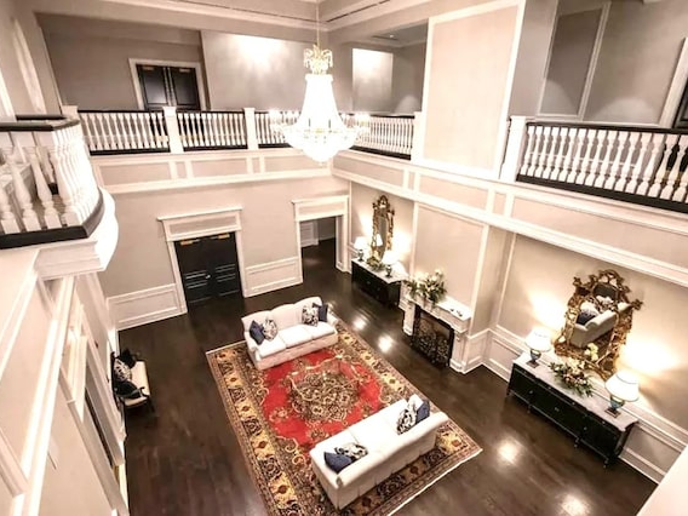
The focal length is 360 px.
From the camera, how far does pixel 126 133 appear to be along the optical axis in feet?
21.9

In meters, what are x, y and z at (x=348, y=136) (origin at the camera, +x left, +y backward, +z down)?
(-0.06, -4.69, -1.59)

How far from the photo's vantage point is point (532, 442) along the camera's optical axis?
500 centimetres

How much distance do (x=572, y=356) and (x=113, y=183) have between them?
27.0 ft

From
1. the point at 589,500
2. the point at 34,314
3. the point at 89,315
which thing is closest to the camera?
the point at 34,314

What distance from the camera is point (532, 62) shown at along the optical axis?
4.60 meters

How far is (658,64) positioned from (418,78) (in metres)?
5.89

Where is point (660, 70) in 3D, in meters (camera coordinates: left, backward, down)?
(-4.58, -4.98, -2.70)

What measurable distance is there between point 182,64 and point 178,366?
7.13m

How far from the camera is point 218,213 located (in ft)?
26.1

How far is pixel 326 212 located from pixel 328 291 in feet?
6.66

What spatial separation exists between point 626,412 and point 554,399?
0.85 m

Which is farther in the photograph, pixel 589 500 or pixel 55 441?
pixel 589 500

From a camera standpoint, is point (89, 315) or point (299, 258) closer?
point (89, 315)

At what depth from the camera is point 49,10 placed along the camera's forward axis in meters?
5.83

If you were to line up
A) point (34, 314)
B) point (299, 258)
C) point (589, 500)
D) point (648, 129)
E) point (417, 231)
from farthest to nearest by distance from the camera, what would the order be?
point (299, 258), point (417, 231), point (589, 500), point (648, 129), point (34, 314)

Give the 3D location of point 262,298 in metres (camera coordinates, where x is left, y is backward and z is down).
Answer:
(1.97, -8.86, 0.98)

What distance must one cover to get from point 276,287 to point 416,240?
4.05 meters

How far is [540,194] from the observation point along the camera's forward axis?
4479 millimetres

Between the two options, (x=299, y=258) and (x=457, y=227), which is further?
(x=299, y=258)

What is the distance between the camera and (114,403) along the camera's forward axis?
4.99 metres

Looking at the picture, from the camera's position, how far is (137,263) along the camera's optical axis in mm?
7494

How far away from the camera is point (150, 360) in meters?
6.77
